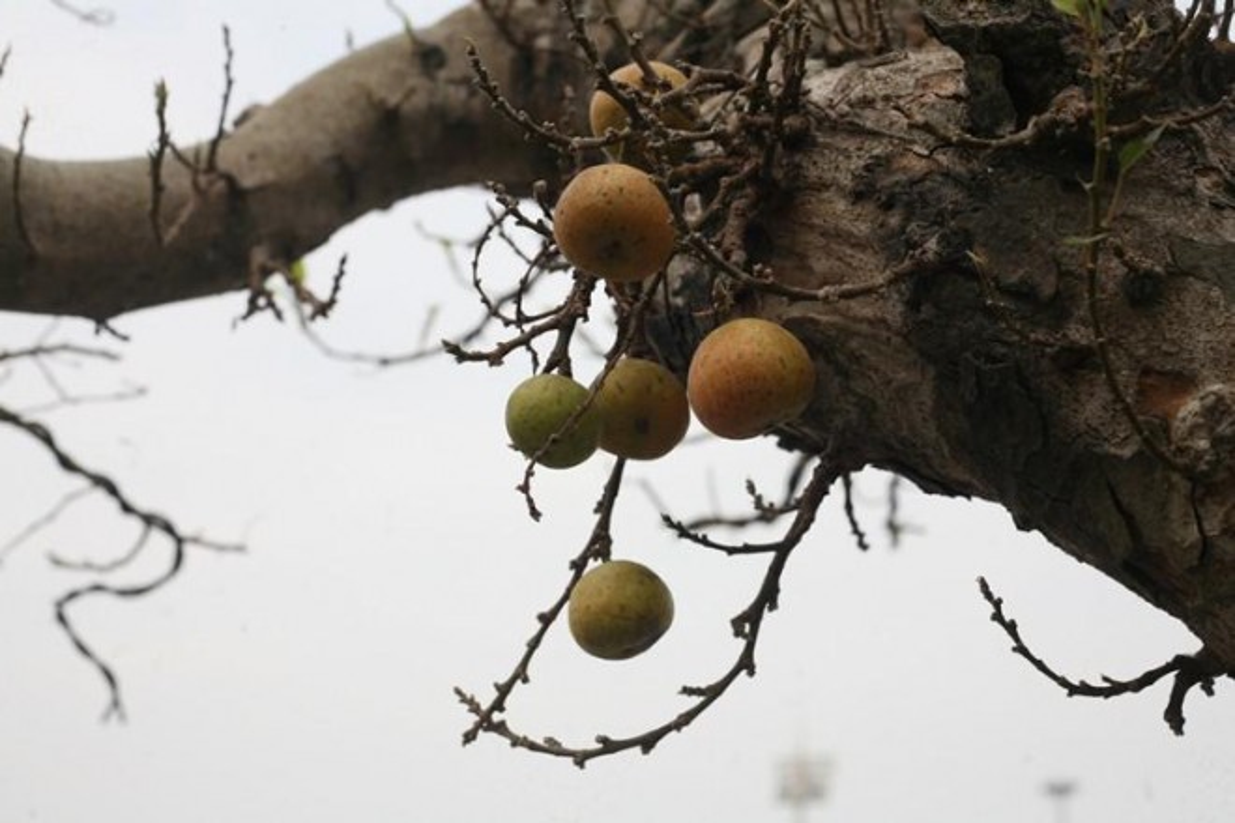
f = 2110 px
viewer distance to the ripe fig at pixel (749,378)	0.611 m
the fruit cluster at pixel (640,388) ↔ the ripe fig at pixel (749,378) distance	0.062 m
depth excess of the twig cluster at pixel (698,696) over the point at (1142,472)	0.127 m
depth at the fruit cluster at pixel (640,388)	0.665 m
